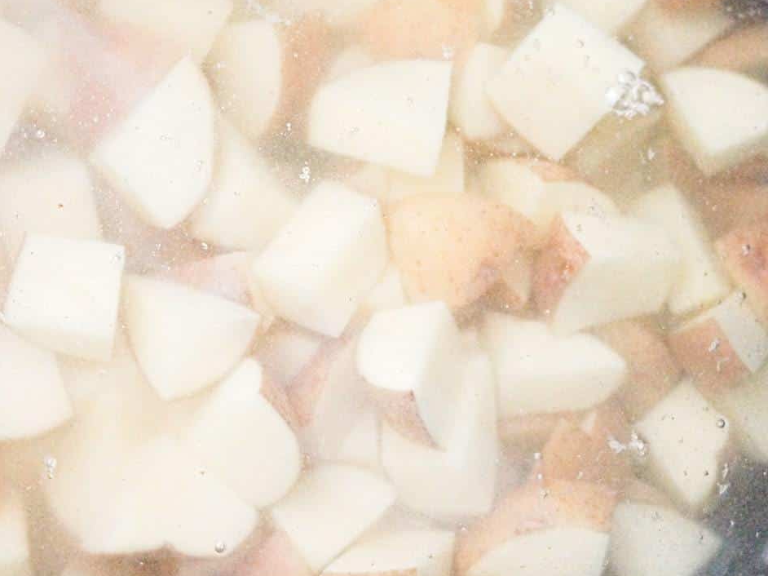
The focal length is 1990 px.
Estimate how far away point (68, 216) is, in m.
0.339
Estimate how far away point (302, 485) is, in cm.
32.6
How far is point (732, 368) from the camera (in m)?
0.340
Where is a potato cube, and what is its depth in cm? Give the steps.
Position in the image: (561, 81)
Edges: (515, 130), (605, 33)
Size in the image = sqrt((605 - 515)**2 + (130 - 33)**2) = 132 px
Actual size ~ 2.3 cm
Distance from the camera = focal length * actual size / size in the image = 1990 * 2.3 / 132 = 34.7 cm
